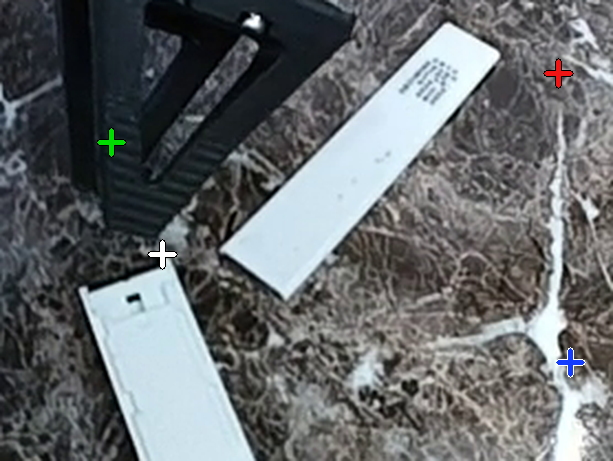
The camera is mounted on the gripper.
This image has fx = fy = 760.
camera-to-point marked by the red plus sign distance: 32cm.
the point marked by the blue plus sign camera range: 25cm.
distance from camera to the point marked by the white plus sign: 25cm.
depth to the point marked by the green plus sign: 18cm.
